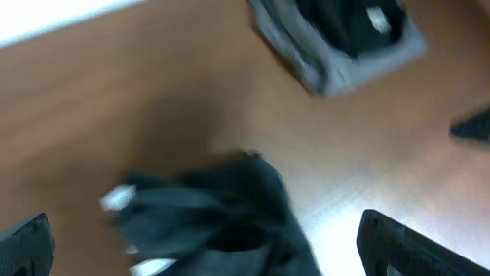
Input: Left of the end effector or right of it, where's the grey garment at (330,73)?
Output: right
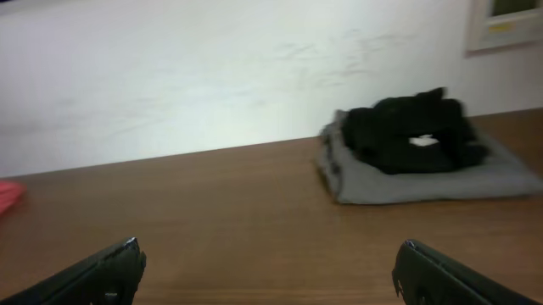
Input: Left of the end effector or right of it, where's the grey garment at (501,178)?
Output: right
